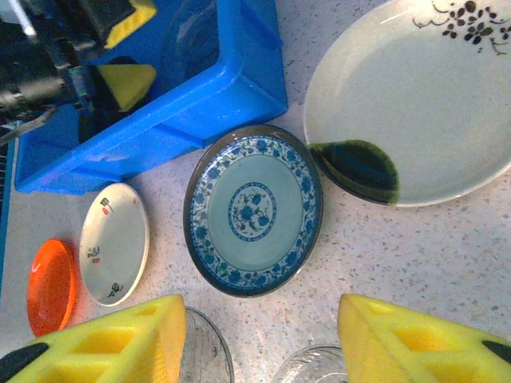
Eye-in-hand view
If the camera swivels sideways, in which direction, right or left, is the cream plate @ x=114, y=242 lost before it is ever centred? -> right
After a horizontal flip (left swapped with right), which half of the image would the cream plate @ x=114, y=242 be in, left or right? -> right
